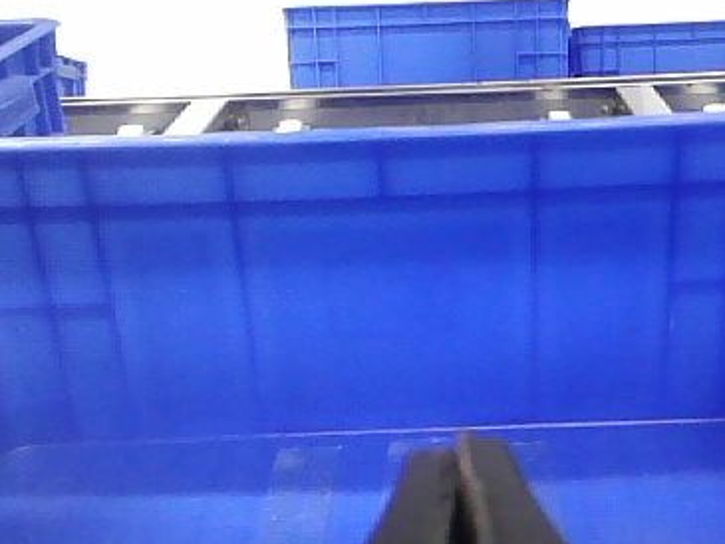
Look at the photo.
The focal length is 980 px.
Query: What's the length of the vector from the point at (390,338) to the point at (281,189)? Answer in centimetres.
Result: 9.2cm
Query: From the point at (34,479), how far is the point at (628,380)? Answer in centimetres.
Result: 29.5cm
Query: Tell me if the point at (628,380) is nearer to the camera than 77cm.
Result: Yes
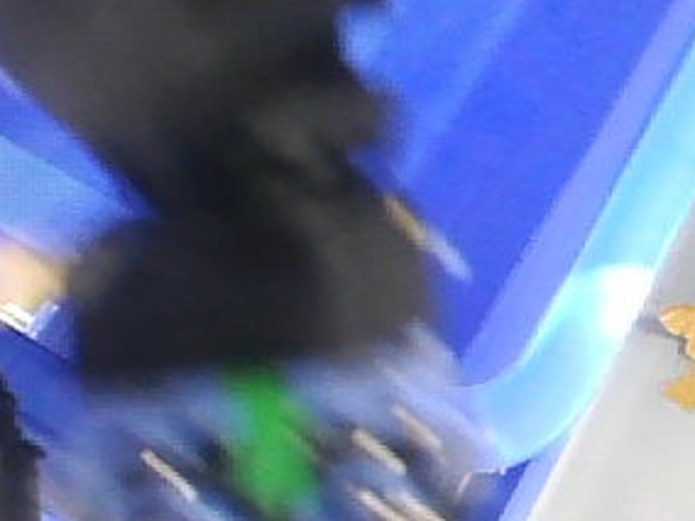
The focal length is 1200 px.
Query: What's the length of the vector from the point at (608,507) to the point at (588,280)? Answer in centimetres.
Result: 96.9cm
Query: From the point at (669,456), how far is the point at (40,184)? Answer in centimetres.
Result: 103.0cm
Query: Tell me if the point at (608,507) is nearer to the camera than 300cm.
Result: Yes
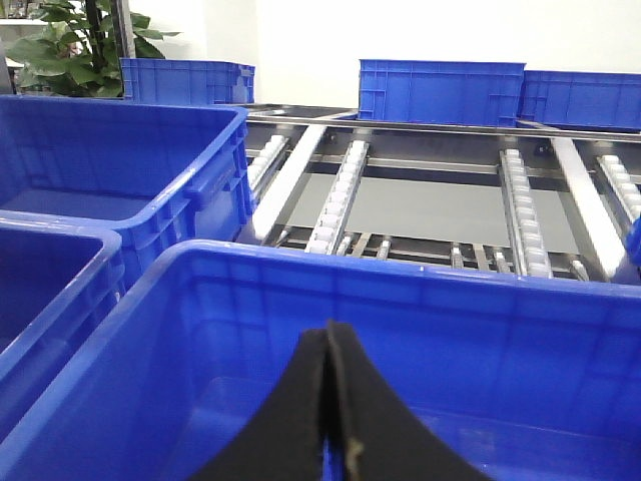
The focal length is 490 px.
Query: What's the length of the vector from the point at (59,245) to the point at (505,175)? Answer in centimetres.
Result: 75.4cm
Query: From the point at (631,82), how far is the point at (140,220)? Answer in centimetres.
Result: 167.4cm
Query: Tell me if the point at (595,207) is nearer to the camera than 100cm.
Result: Yes
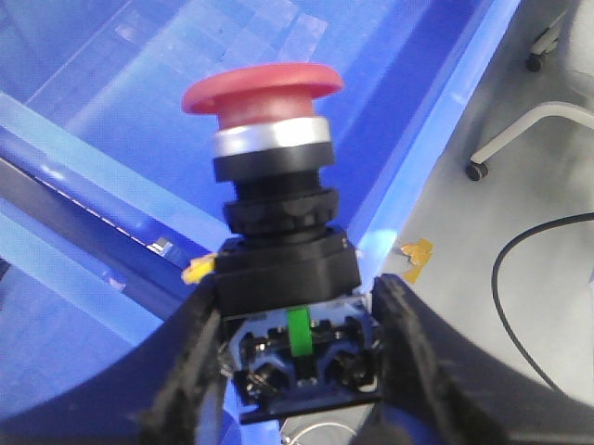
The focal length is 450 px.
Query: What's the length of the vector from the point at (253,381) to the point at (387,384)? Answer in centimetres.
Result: 3.0cm
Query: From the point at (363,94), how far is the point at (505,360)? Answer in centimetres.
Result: 93.3cm
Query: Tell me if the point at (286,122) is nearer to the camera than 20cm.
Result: Yes
